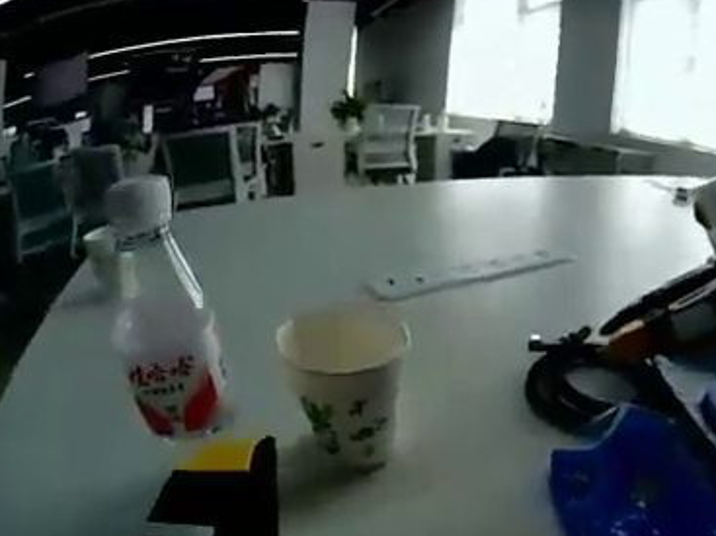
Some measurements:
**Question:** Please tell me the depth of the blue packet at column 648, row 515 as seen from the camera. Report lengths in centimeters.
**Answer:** About 14 cm

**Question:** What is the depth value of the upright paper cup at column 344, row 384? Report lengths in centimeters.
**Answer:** About 20 cm

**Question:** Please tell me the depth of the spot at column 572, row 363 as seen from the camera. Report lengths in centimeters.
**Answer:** About 30 cm

